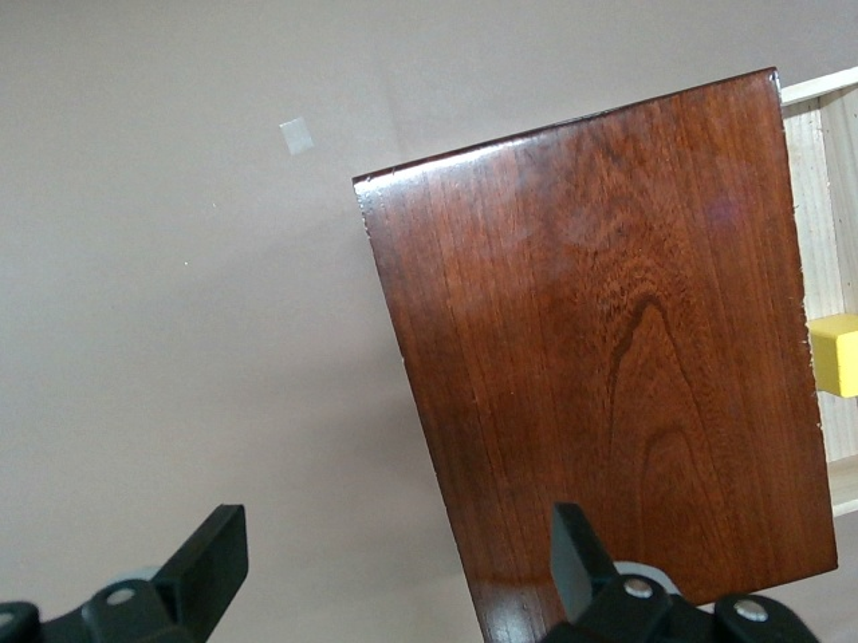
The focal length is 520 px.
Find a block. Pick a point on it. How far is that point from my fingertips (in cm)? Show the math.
Where the fingertips would meet: at (400, 523), depth ≈ 16.4 cm
Block: at (838, 354), depth ≈ 38.5 cm
Forward = object depth - fingertip depth = 38.5 - 16.4 = 22.1 cm
Right of the fingertips ≈ 31.4 cm
Down from the fingertips ≈ -4.2 cm
Distance = √(forward² + right² + down²) = √(22.1² + 31.4² + (-4.2)²) = 38.6 cm
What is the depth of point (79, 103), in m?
0.48
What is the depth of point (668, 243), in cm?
31.7
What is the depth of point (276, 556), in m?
0.57
